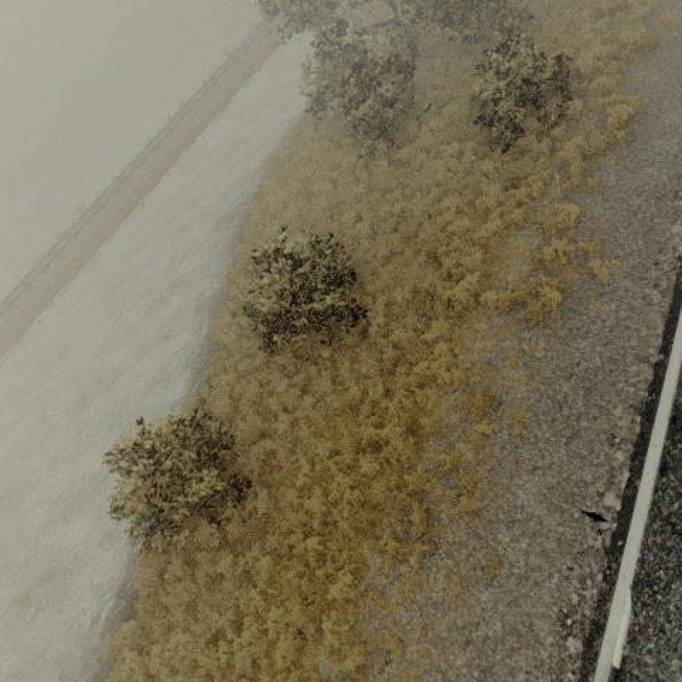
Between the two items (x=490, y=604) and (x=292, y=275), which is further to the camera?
(x=292, y=275)

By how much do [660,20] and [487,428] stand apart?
14.0 m

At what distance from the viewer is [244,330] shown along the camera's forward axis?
14584 millimetres

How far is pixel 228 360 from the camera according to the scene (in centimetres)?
1397

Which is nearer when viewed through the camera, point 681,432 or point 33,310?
point 681,432

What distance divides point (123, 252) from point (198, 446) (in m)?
18.0

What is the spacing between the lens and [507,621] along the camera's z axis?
754cm

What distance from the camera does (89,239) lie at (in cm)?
2666

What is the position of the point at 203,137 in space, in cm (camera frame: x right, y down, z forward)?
(-956, -1404, 2966)

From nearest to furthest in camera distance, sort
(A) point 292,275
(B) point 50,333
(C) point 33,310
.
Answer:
(A) point 292,275, (B) point 50,333, (C) point 33,310

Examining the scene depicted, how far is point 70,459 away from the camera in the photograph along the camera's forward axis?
15883 millimetres

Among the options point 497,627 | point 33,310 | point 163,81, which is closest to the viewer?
point 497,627

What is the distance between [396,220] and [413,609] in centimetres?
1030

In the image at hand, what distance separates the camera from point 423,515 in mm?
8745

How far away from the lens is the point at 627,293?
9.63m

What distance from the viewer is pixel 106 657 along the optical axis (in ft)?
32.6

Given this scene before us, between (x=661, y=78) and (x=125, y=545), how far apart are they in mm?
19235

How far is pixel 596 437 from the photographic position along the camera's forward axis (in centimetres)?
842

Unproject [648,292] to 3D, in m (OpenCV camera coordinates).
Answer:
(5.99, -1.00, 9.45)

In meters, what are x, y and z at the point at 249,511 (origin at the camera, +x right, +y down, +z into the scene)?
(-2.17, 3.94, 10.65)

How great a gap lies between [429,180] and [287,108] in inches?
585

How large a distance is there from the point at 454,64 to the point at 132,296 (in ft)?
56.3

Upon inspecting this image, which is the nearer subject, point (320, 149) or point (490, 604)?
point (490, 604)
